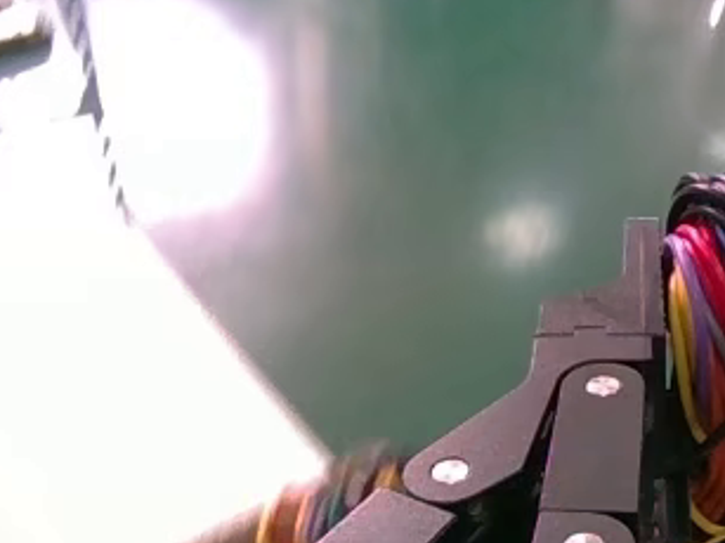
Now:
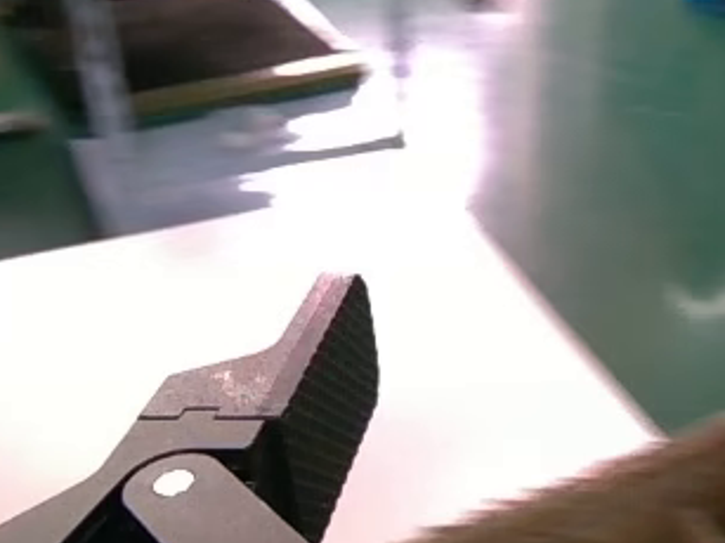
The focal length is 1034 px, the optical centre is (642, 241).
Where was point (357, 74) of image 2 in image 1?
[36, 33]
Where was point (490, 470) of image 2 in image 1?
[116, 530]
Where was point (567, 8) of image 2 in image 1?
out of view
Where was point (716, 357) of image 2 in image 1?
[492, 317]
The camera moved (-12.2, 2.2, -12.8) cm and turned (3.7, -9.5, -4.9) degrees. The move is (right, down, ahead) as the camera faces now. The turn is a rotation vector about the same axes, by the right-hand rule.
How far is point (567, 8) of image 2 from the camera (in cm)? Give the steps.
In image 1: out of view, so can't triangulate
Estimated depth ≈ 349.6 cm
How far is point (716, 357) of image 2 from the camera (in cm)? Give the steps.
In image 1: (492, 317)
Lens distortion: small
Without the rotation = (492, 317) rotated by (-3.7, 9.5, 4.9) degrees = (655, 378)
Parallax in x = 655 - 716 = -61 px
Pixels from centre = 655 - 642 = 13 px
Depth = (focal length × move right - pixels from centre × move ahead) / parallax = (1034 × (-12.2) - 13 × (-12.8)) / (-61) = (-12614.8 - (-166.4)) / (-61) = -12448.4 / (-61) = 204.1 cm
